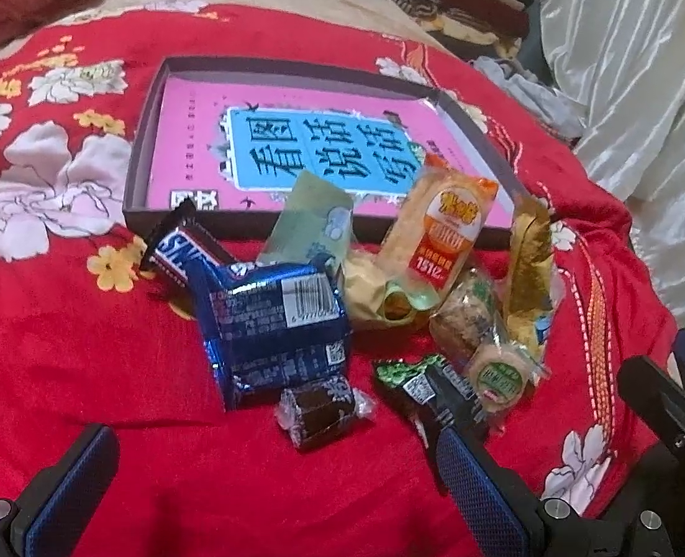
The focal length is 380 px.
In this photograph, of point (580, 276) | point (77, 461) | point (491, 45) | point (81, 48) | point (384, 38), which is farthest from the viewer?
point (491, 45)

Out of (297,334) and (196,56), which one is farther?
(196,56)

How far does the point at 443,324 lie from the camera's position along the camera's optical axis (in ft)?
0.677

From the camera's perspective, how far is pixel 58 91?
238 mm

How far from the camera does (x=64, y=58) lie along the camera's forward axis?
0.306 metres

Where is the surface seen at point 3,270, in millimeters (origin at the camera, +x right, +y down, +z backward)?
(-174, -10, -142)

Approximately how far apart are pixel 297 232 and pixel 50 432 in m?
0.154

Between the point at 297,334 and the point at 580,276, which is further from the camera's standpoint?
the point at 580,276

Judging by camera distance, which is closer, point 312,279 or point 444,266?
point 312,279

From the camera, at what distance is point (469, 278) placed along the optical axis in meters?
0.224

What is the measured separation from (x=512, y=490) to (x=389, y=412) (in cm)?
11.3

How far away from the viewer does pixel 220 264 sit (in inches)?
6.95

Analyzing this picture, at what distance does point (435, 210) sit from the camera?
19.9 centimetres

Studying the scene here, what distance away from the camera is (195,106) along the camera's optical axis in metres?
0.292

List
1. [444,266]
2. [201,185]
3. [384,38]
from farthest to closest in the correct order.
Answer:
[384,38] > [201,185] > [444,266]

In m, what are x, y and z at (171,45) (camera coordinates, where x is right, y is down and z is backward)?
(-0.195, -0.295, -0.376)

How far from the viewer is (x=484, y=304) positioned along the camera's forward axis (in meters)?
0.216

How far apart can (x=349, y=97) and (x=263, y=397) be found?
323 millimetres

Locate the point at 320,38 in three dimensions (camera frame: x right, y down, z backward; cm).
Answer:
(-1.9, -37.1, -50.8)

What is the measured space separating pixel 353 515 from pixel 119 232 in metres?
0.181

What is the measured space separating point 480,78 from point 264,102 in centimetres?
49.6

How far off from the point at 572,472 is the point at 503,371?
10.5 cm

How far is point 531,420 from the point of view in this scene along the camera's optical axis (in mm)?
207
